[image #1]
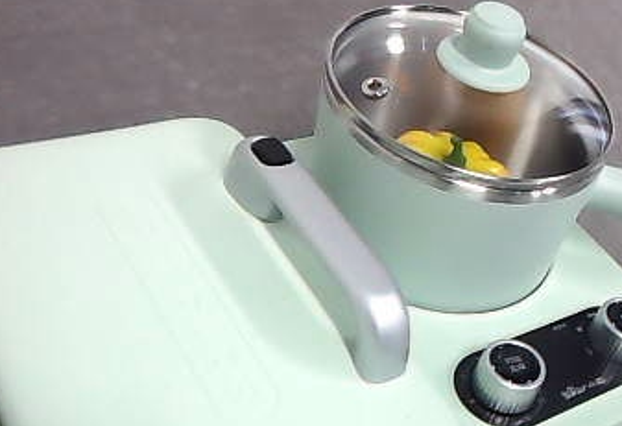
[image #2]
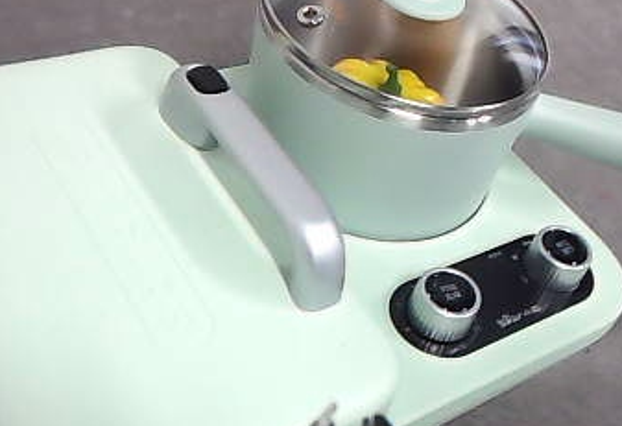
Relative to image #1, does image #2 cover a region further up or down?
Down.

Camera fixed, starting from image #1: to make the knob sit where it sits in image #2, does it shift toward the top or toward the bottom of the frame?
Toward the top.

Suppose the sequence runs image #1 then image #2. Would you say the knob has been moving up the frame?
Yes.

